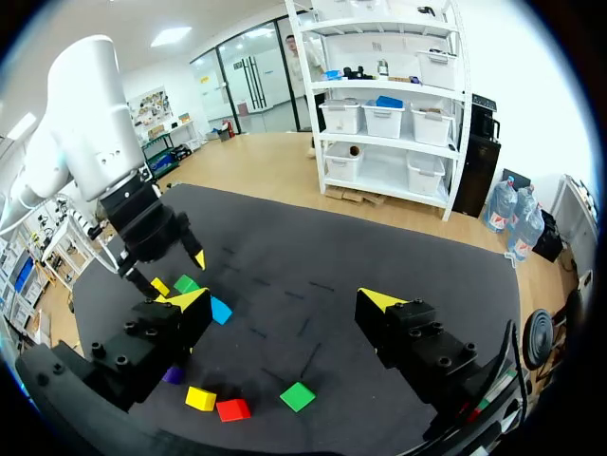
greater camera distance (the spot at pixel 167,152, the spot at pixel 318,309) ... The spot at pixel 167,152.
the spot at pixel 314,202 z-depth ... 174cm.
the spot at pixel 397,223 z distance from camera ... 135cm.
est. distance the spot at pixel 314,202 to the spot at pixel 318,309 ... 149cm.
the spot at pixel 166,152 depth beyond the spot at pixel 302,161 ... 67cm.
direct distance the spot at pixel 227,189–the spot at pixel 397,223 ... 181cm.
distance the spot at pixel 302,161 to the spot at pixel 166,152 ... 261cm.
